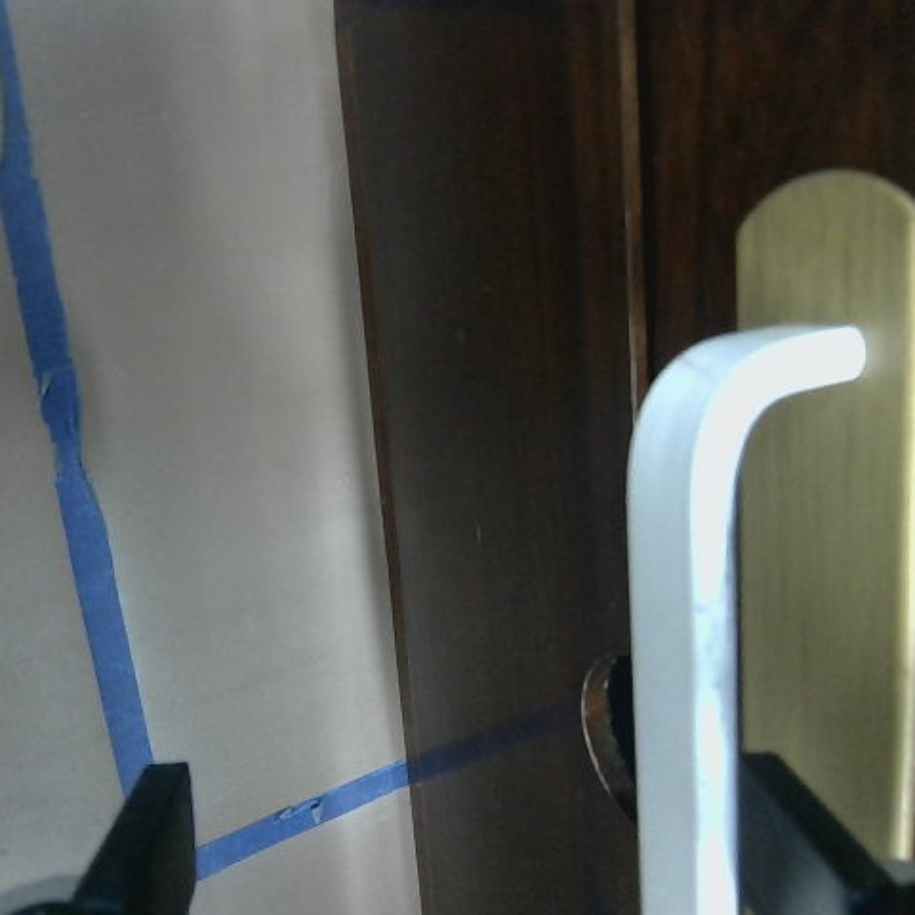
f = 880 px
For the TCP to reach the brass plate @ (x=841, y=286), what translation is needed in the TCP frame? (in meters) You'd move 0.050 m to the right, 0.085 m up and 0.031 m back.
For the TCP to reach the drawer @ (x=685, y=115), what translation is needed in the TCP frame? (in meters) You'd move 0.036 m to the right, 0.115 m up and 0.007 m back.
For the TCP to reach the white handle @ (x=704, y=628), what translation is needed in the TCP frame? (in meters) You'd move 0.030 m to the right, 0.039 m up and 0.038 m back.
